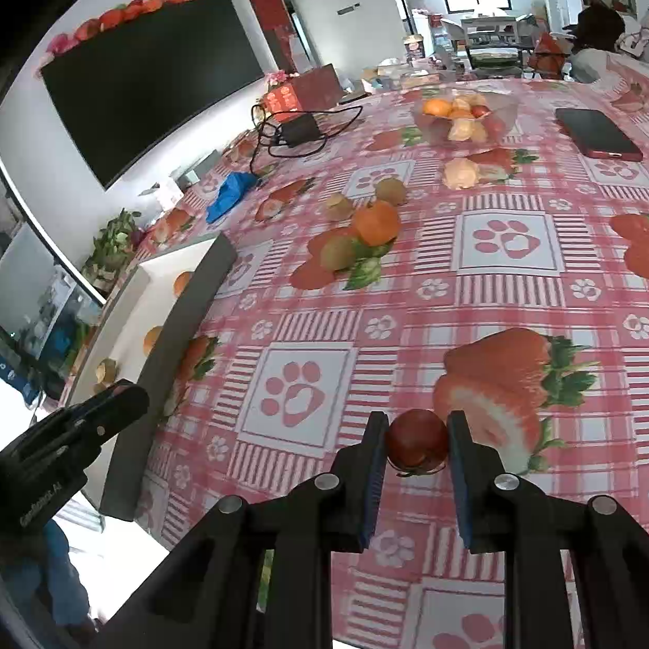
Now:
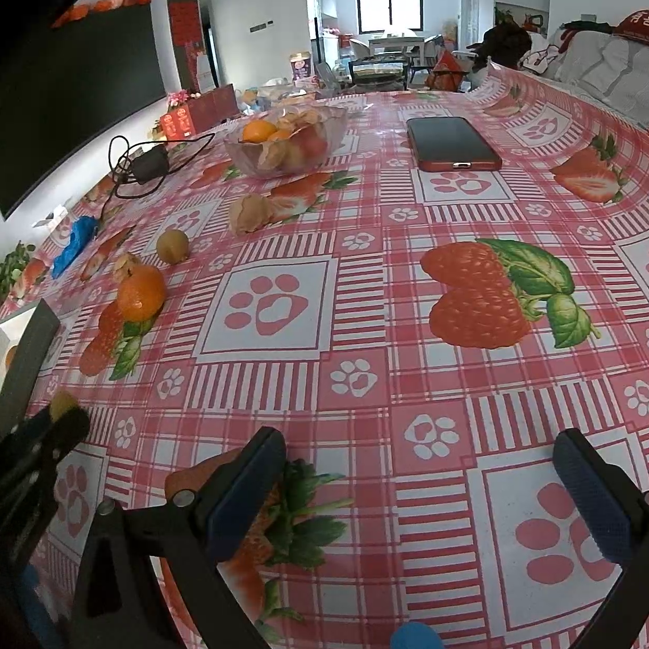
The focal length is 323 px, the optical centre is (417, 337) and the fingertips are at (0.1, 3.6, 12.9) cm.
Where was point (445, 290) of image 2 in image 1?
[629, 243]
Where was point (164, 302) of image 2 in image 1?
[398, 233]
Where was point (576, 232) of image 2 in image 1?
out of view
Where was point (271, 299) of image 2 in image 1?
[510, 235]
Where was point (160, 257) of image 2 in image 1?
[383, 198]
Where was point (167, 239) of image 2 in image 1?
[389, 185]
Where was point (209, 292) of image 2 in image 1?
[447, 228]
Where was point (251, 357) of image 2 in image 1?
[509, 271]
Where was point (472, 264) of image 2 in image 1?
[641, 229]
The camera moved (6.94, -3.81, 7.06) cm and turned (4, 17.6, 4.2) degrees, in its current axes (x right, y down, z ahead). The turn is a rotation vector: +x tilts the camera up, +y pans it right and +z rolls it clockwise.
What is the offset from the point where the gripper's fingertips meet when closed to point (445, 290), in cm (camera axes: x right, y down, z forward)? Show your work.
In image 1: (629, 243)
Lens distortion: too large to triangulate
Estimated depth ≈ 15.9 cm
Right of the camera = (x - centre x) · depth / focal length = (445 - 417) · 15.9 / 323 = 1.4 cm
Down from the camera = (y - centre y) · depth / focal length = (290 - 337) · 15.9 / 323 = -2.3 cm
Offset = (right, down, depth) - fingertips = (1.4, -2.3, 15.9) - (0.1, 3.6, 12.9) = (1.3, -5.9, 3.0) cm
Would closing now pinch that exact spot? no
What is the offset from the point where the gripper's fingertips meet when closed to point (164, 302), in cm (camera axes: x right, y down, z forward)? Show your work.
In image 1: (398, 233)
Lens distortion: too large to triangulate
Estimated depth ≈ 16.2 cm
Right of the camera ≈ -16.5 cm
Down from the camera ≈ -2.3 cm
Offset = (right, down, depth) - fingertips = (-16.5, -2.3, 16.2) - (0.1, 3.6, 12.9) = (-16.6, -5.9, 3.3) cm
Would closing now pinch that exact spot? no
